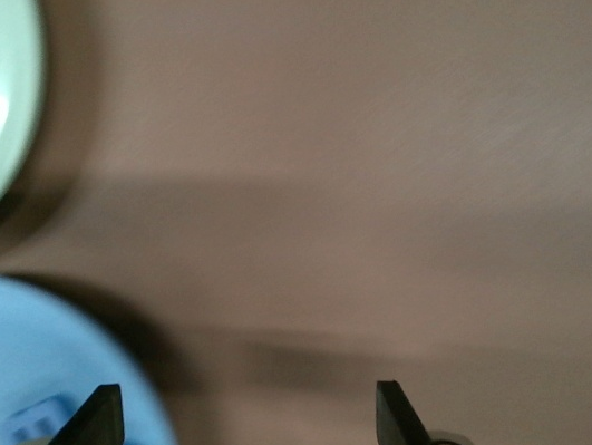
Tell me how far into the scene the surface at (531, 356) sits, measured from the camera.
[A] 20.1 cm
[B] 11.2 cm
[C] 6.3 cm

[A]

Estimate the camera's range to the surface at (407, 410).
[A] 5.8 cm
[B] 12.5 cm

[B]

How far back from the lens is the surface at (425, 365)?
[A] 20.5 cm
[B] 11.0 cm

[A]

Distance between the surface at (407, 410) and the surface at (425, 365) please
[A] 12.0 cm
[B] 8.6 cm
[C] 4.3 cm
[D] 6.1 cm

[B]

At what distance from the camera does the surface at (527, 84) appear?
[A] 85.1 cm
[B] 39.8 cm
[C] 18.6 cm

[C]

